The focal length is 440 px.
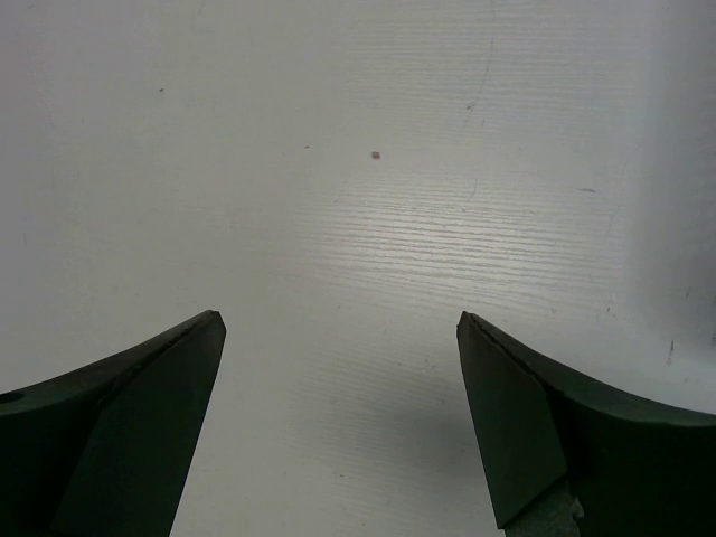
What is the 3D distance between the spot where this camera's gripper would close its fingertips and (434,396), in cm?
17.2

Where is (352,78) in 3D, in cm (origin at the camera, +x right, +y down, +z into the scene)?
(-0.4, -15.0, 33.3)

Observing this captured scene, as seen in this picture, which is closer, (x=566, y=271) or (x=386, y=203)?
(x=566, y=271)

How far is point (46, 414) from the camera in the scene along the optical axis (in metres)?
0.07

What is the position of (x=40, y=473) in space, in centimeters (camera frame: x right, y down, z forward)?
(-4.8, 3.0, 6.5)

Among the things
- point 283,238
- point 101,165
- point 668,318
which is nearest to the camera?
point 668,318

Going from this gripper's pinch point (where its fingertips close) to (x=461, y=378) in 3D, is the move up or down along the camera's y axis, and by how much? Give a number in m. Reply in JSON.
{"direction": "down", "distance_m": 0.053}

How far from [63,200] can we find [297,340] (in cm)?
27.0

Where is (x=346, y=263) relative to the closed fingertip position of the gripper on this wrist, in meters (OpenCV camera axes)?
(-0.003, -0.025, 0.173)

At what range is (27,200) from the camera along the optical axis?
41.8 centimetres

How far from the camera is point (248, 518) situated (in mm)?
330

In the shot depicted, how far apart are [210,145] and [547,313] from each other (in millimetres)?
290

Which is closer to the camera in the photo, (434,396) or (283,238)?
(434,396)

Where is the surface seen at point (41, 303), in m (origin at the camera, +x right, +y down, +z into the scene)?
(-0.295, 0.026, 0.403)

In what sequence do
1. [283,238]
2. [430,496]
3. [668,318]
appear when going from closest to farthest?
1. [668,318]
2. [430,496]
3. [283,238]

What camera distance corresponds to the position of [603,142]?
28.0 centimetres

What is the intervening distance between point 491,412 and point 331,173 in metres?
0.25

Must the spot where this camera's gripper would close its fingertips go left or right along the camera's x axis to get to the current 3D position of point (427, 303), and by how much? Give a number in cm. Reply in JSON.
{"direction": "right", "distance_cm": 5.4}

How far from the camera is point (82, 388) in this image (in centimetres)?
8.2

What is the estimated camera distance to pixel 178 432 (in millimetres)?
114

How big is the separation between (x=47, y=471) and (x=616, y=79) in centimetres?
34.1

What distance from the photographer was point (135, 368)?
0.09 metres

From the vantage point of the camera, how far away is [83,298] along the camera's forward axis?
15.35 inches

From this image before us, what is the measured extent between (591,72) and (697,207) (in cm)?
10.9

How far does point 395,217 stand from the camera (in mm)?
315

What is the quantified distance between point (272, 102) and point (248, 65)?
0.04 m

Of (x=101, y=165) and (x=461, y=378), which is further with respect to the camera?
(x=101, y=165)
